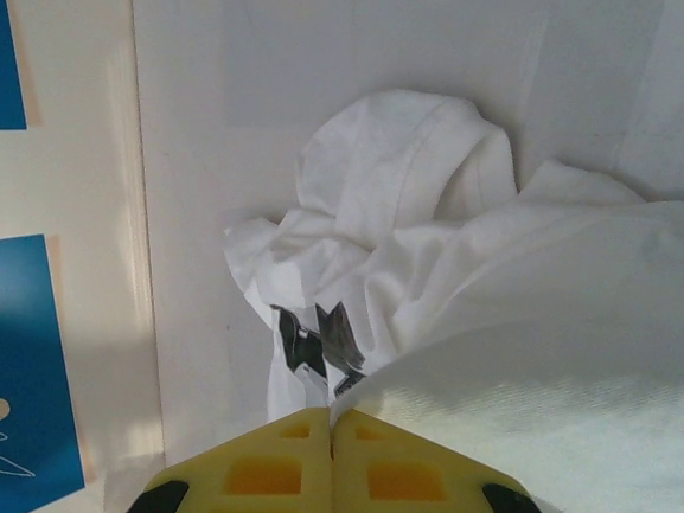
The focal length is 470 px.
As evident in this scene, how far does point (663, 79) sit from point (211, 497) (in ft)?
0.68

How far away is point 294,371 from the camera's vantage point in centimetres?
37.5

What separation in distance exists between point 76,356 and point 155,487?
0.67m

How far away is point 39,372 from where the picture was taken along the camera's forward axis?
1.971 feet

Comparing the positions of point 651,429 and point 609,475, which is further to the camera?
point 609,475

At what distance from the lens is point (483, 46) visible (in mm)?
230

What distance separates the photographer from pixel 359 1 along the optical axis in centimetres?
28.4

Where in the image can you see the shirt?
(485,325)

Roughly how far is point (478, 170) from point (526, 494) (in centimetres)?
18.7

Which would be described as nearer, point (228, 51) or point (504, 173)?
point (504, 173)

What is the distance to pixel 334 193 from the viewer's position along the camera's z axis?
29.9 cm

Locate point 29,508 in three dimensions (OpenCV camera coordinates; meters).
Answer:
(-0.452, 0.365, 0.646)

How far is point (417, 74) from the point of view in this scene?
26.1cm

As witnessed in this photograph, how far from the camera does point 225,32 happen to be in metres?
0.40

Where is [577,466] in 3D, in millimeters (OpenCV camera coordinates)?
(80, 72, 158)

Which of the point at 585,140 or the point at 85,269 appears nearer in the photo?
the point at 585,140

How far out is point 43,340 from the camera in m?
0.59

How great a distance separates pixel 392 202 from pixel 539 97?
84mm
